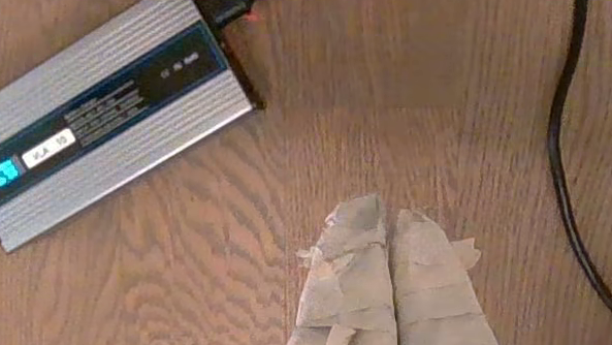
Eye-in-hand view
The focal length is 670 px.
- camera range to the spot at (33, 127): 49.7 cm.
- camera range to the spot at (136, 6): 48.6 cm.
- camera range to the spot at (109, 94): 49.1 cm.
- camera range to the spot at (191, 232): 55.0 cm.
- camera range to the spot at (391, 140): 53.0 cm.
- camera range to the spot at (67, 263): 56.0 cm.
